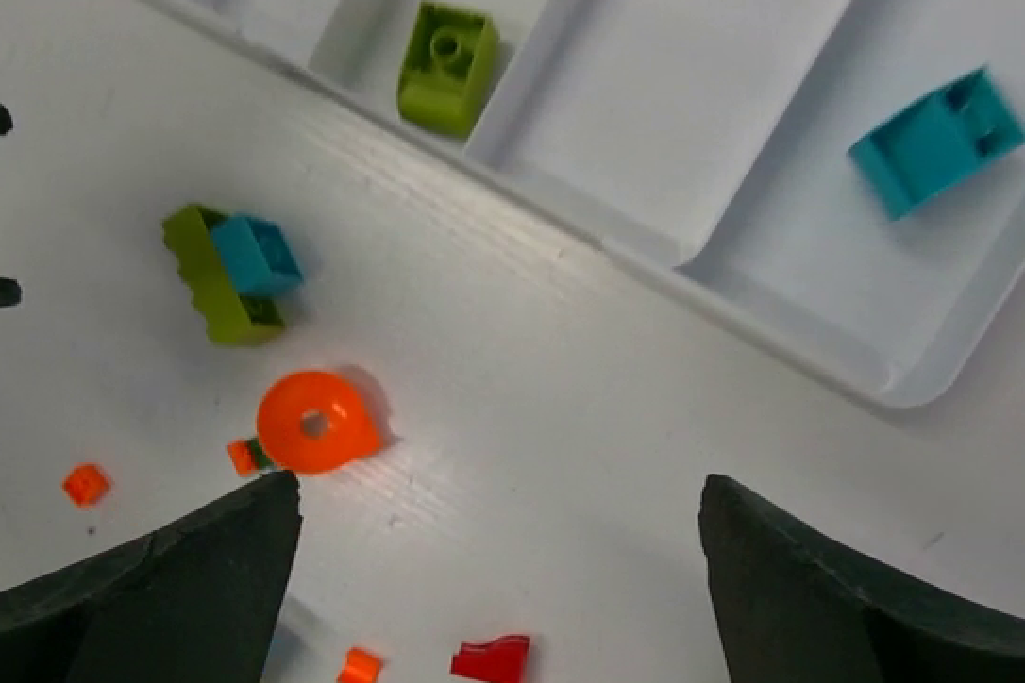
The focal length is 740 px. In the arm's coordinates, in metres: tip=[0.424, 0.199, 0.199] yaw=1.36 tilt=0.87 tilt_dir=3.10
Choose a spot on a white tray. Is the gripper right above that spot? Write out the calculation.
White tray: pixel (682, 100)
Spot straight below the gripper: (598, 431)
Gap right in the picture ≈ 0.036 m
Gap up in the picture ≈ 0.142 m
Picture right, in the arm's axes = (cos(yaw), sin(yaw)) = (cos(1.36), sin(1.36)) = (0.209, 0.978)
Picture up, in the arm's axes = (-sin(yaw), cos(yaw)) = (-0.978, 0.209)
Move = gap right × picture right + gap up × picture up = 0.036 × (0.209, 0.978) + 0.142 × (-0.978, 0.209) = (-0.131, 0.065) m
New position = tip + move = (0.424, 0.199) + (-0.131, 0.065) = (0.293, 0.264) m
Distance to move = √((-0.131)² + 0.065²) = 0.146 m
Lined up (within 0.02 m)? 0.146 ≥ 0.02, so no
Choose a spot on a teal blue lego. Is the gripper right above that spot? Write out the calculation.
Teal blue lego: pixel (957, 127)
Spot straight below the gripper: (598, 431)
Gap right in the picture ≈ 0.128 m
Gap up in the picture ≈ 0.109 m
Picture right, in the arm's axes = (cos(yaw), sin(yaw)) = (cos(1.36), sin(1.36)) = (0.209, 0.978)
Picture up, in the arm's axes = (-sin(yaw), cos(yaw)) = (-0.978, 0.209)
Move = gap right × picture right + gap up × picture up = 0.128 × (0.209, 0.978) + 0.109 × (-0.978, 0.209) = (-0.080, 0.148) m
New position = tip + move = (0.424, 0.199) + (-0.080, 0.148) = (0.344, 0.347) m
Distance to move = √((-0.080)² + 0.148²) = 0.168 m
Lined up (within 0.02 m)? 0.168 ≥ 0.02, so no
